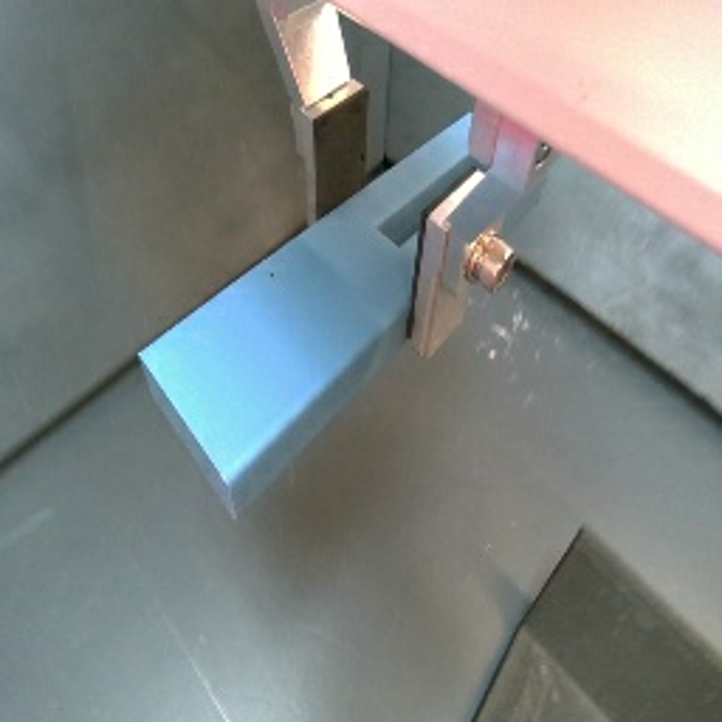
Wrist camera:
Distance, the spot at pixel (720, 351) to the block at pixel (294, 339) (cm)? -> 24.8 cm.
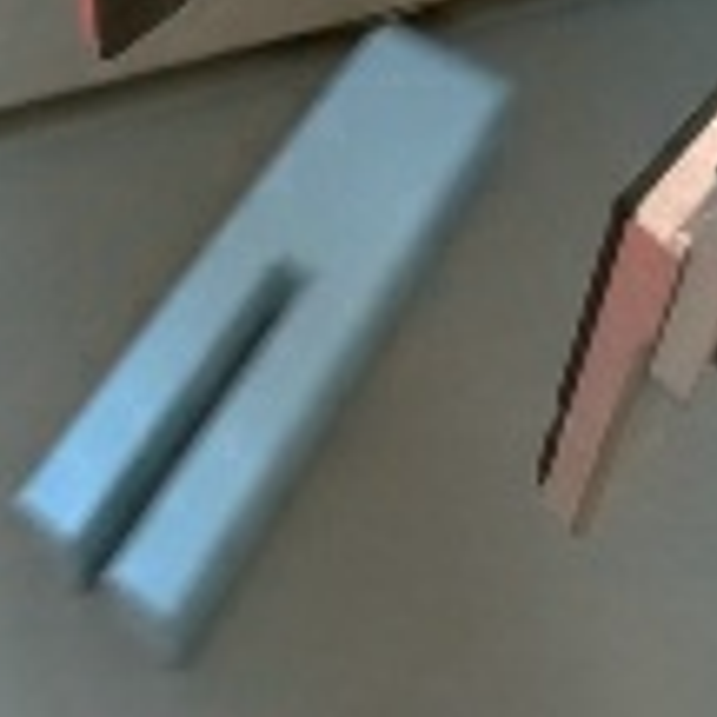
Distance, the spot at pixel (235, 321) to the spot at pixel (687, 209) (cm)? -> 14.7 cm.
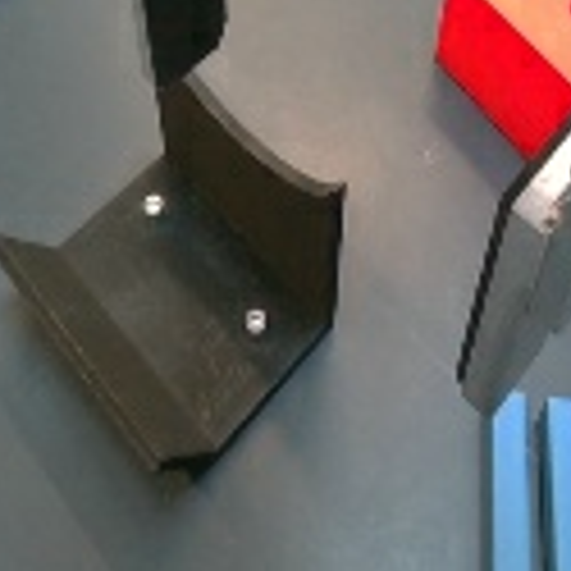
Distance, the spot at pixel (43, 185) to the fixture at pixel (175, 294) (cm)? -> 9.8 cm.
